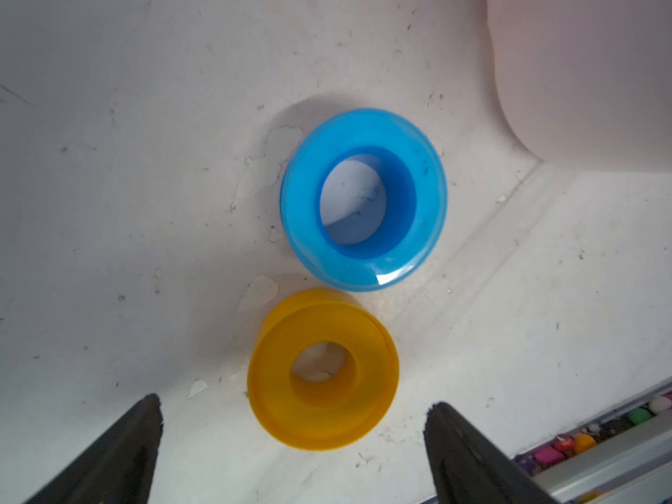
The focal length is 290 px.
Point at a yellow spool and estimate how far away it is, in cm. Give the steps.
Pixel: (315, 415)
Opposite edges: (254, 351), (395, 392)
Size in the image = sqrt((395 - 254)^2 + (392 - 351)^2) = 147 px
Real size: about 5.5 cm
Distance = focal length * real size / size in the image = 290 * 5.5 / 147 = 10.9 cm
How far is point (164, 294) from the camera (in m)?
0.113
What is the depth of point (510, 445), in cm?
14.4
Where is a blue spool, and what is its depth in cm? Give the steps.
Pixel: (363, 266)
Opposite edges: (293, 249), (435, 151)
Size in the image = sqrt((435 - 293)^2 + (249 - 151)^2) = 173 px
Real size: about 5.4 cm
Distance = focal length * real size / size in the image = 290 * 5.4 / 173 = 9.1 cm
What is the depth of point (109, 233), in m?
0.107
